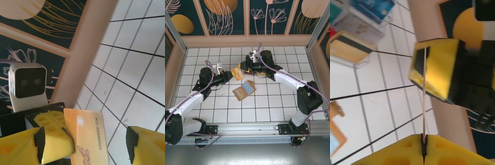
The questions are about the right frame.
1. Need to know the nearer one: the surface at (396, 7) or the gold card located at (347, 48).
the gold card located at (347, 48)
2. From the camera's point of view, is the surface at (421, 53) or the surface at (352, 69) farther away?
the surface at (352, 69)
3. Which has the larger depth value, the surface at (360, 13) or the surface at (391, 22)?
the surface at (391, 22)
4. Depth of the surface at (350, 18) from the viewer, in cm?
around 31.3 cm
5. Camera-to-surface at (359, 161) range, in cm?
around 6.9 cm
